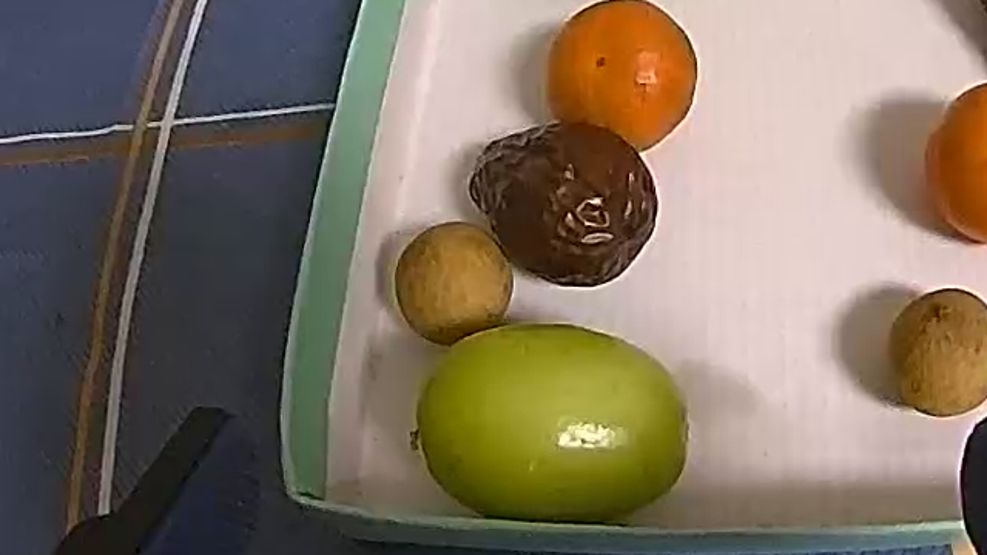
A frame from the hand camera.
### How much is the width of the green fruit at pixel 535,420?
Approximately 4.8 cm

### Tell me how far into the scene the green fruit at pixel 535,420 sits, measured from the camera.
Approximately 16.0 cm

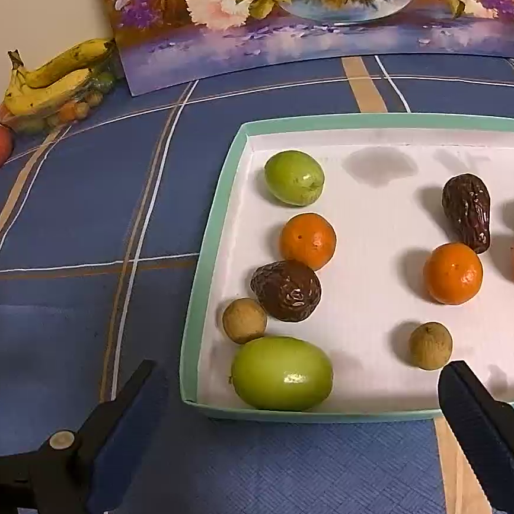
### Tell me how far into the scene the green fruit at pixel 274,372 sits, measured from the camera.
Approximately 16.3 cm

